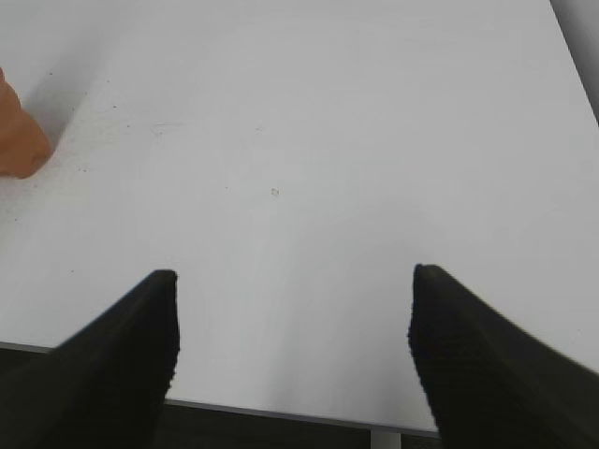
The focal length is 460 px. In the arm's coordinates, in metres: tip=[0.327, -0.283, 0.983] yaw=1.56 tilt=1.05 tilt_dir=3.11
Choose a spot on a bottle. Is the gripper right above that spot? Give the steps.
Bottle: pixel (25, 150)
Where the gripper would land: (280, 443)
Gap right in the picture ≈ -0.222 m
Gap up in the picture ≈ 0.230 m
Picture right, in the arm's axes = (cos(yaw), sin(yaw)) = (cos(1.56), sin(1.56)) = (0.011, 1.000)
Picture up, in the arm's axes = (-sin(yaw), cos(yaw)) = (-1.000, 0.011)
Move = gap right · picture right + gap up · picture up = -0.222 · (0.011, 1.000) + 0.230 · (-1.000, 0.011) = (-0.232, -0.219) m
Target = tip + move = (0.327, -0.283) + (-0.232, -0.219) = (0.095, -0.502) m
Distance to move = √((-0.232)² + (-0.219)²) = 0.319 m
Lined up (within 0.02 m)? 0.319 ≥ 0.02, so no
